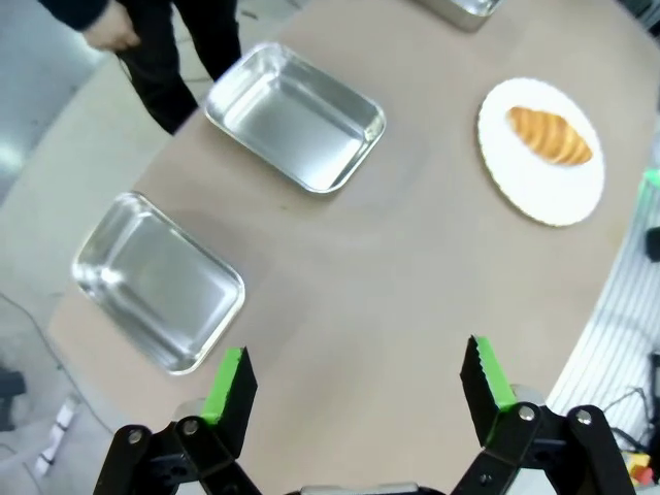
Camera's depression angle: 81°
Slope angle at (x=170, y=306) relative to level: 1°
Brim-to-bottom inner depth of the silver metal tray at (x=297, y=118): 52mm
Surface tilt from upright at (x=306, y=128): 89°
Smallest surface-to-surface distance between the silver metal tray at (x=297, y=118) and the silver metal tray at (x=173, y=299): 116mm
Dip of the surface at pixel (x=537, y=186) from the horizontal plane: 5°
